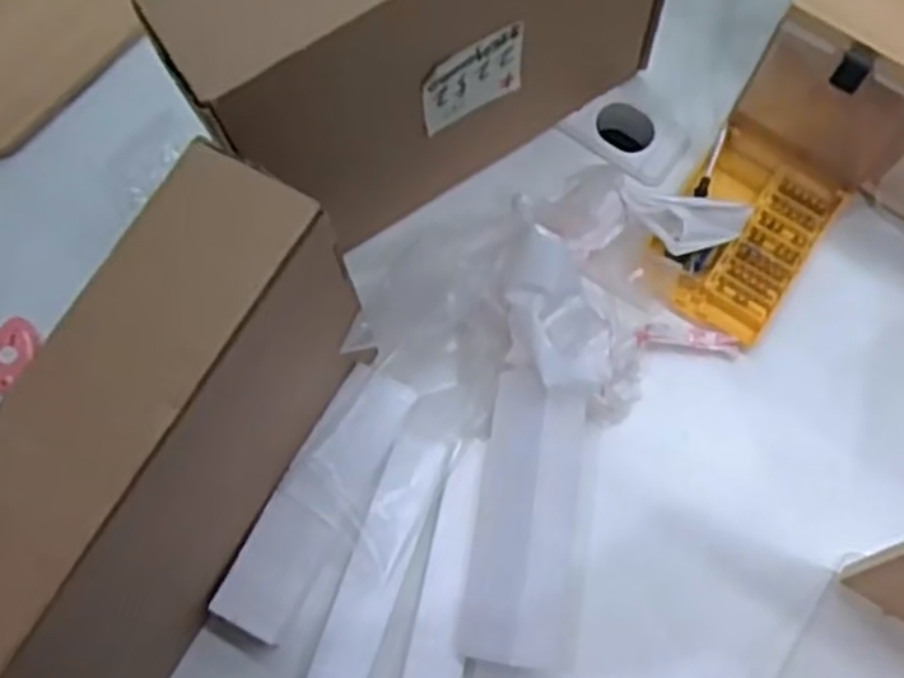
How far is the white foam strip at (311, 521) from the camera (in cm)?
68.8
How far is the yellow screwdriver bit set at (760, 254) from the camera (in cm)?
73.3
